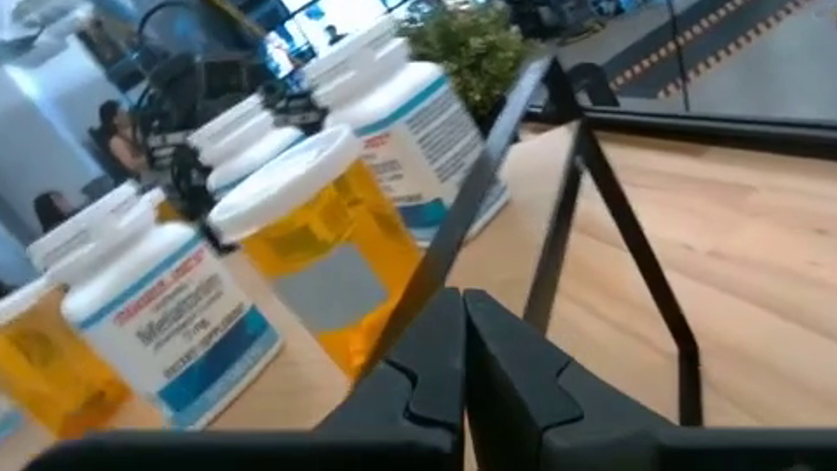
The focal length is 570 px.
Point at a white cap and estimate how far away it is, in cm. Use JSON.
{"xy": [286, 182], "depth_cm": 13.7}
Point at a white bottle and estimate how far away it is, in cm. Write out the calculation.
Location: (159, 311)
Edges: (110, 363), (219, 260)
Span in pixels = √((219 − 110)² + (363 − 260)²) = 150 px
True span ≈ 5.4 cm
Depth = focal length × true span / span in pixels = 570 × 5.4 / 150 = 20.5 cm
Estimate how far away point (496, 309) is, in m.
0.09
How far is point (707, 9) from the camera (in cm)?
335.1
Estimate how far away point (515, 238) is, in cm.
19.8
